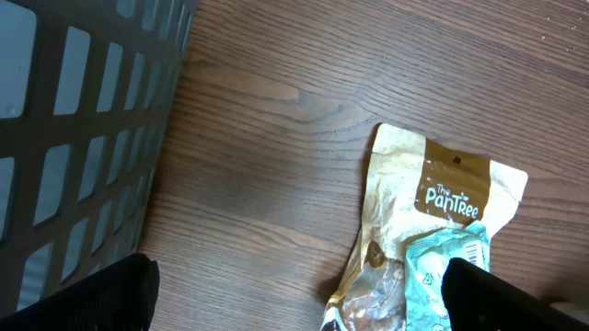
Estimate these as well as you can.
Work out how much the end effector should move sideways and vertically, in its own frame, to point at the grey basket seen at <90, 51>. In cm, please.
left 7.3 centimeters; up 6.2 centimeters

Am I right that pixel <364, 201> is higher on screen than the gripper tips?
yes

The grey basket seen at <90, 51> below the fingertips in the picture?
no

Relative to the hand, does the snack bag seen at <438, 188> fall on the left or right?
right

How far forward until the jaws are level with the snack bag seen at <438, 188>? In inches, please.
around 5.7 inches

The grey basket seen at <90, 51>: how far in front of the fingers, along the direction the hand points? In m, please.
around 0.042 meters

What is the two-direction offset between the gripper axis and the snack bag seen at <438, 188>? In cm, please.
right 12.0 centimeters; down 5.4 centimeters

